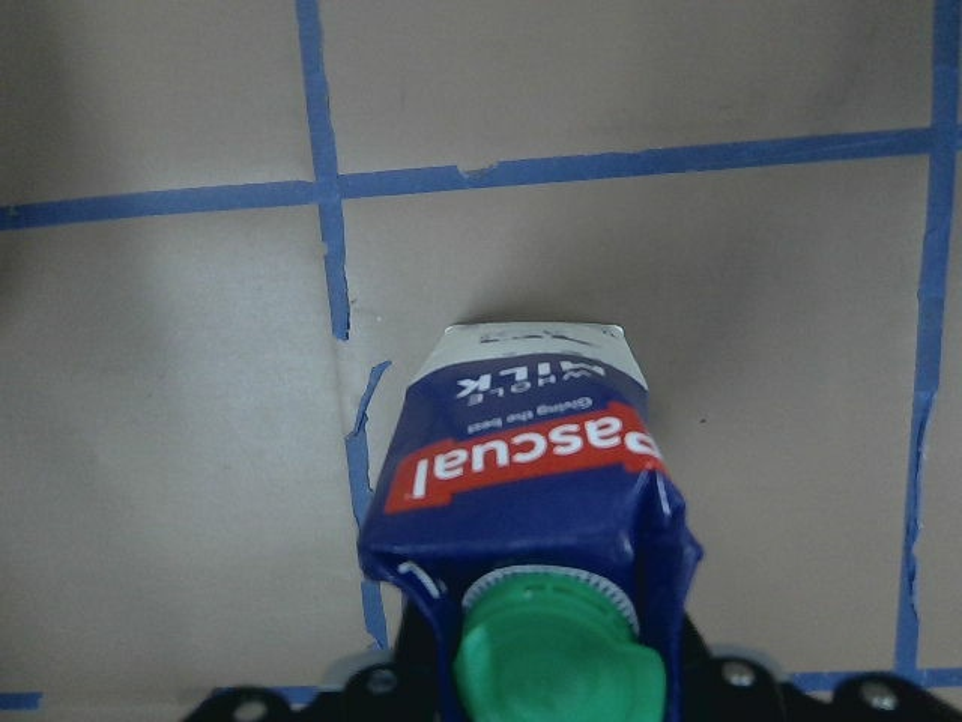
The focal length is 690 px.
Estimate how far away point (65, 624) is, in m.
0.34
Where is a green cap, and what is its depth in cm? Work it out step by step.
Position in the image: (549, 650)
Opposite edges: (460, 644), (638, 644)
Apparent span = 638 − 460 = 178 px
Real span ≈ 3.1 cm
Depth = focal length × real span / apparent span = 690 × 3.1 / 178 = 12.0 cm
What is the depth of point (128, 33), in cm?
27.7
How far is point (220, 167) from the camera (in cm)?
28.7
